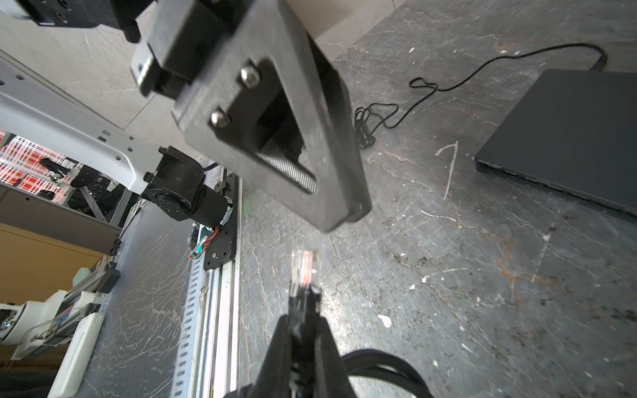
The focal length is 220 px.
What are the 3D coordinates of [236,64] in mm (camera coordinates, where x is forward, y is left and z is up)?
(85, 26, 48)

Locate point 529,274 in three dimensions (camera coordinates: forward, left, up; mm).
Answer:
(170, -171, -53)

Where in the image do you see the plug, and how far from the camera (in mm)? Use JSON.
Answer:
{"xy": [305, 269], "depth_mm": 86}

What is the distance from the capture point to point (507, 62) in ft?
0.85

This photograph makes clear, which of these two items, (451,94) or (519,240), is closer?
(519,240)

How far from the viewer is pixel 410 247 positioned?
0.23 m

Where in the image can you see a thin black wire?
[447, 90]

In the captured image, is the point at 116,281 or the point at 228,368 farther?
the point at 116,281

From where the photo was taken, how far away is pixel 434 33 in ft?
1.15

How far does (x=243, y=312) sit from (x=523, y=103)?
381 mm

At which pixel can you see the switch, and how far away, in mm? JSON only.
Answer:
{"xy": [568, 138], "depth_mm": 174}

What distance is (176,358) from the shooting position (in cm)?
33.8

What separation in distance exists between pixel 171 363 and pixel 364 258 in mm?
333

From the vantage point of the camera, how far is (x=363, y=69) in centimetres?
41.6

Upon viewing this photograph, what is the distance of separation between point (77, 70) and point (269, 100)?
703mm

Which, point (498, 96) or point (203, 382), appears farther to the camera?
point (203, 382)

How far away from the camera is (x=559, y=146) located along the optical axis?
0.574ft

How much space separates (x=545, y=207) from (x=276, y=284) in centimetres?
28.1

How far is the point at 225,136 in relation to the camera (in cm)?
9.8

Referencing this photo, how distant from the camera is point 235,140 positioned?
0.10 meters
